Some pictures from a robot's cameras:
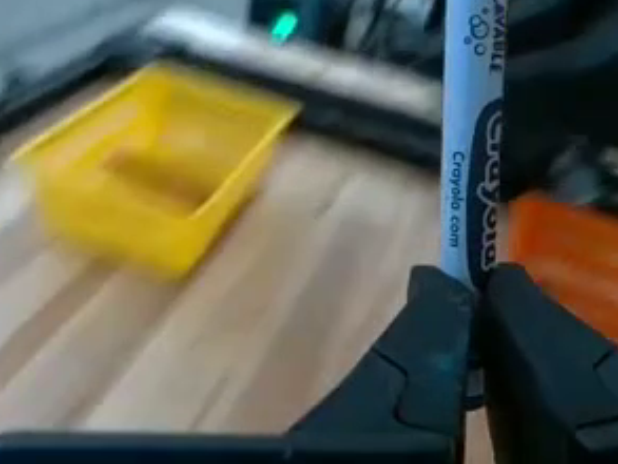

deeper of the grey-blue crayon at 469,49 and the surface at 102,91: surface at 102,91
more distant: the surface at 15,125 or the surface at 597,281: surface at 15,125
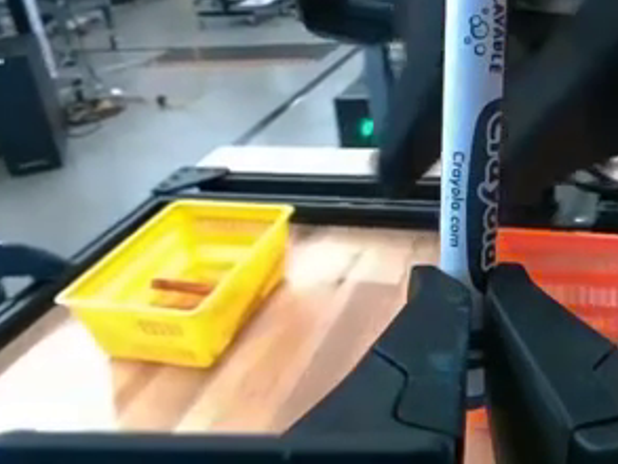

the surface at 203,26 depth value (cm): 557
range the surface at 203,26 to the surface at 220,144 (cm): 249
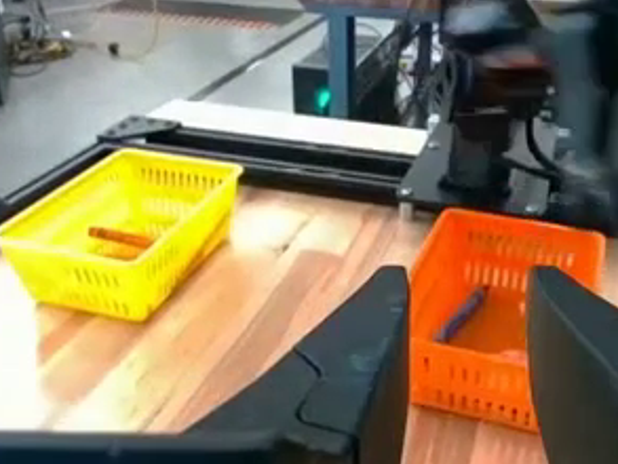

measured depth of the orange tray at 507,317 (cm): 46
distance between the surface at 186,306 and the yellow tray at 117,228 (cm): 12
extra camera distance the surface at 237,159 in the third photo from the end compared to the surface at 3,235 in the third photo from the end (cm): 8
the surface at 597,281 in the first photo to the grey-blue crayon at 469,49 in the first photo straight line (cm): 40
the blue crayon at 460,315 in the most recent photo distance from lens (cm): 45
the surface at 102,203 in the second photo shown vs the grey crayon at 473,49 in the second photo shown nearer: grey crayon at 473,49 in the second photo shown
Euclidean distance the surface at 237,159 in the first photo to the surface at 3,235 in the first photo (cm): 16
